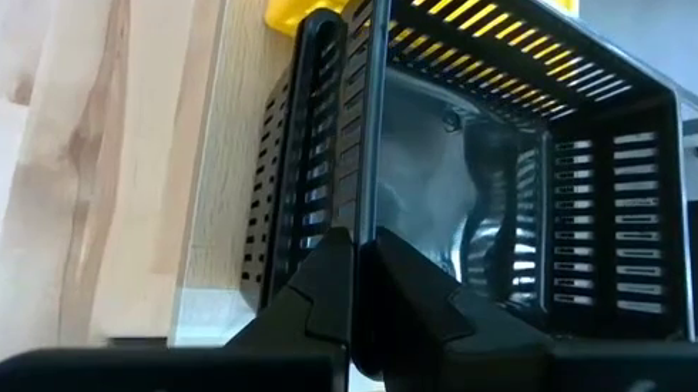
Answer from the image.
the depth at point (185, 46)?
Somewhere near 33.5 centimetres.
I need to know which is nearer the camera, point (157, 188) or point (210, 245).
Going with point (210, 245).
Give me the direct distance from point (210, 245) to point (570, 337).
Just about 15.5 centimetres.
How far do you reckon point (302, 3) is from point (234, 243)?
About 9.9 centimetres, straight-line.
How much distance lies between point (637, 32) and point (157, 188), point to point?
They're about 280.7 centimetres apart.
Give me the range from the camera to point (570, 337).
Close to 20.4 centimetres.
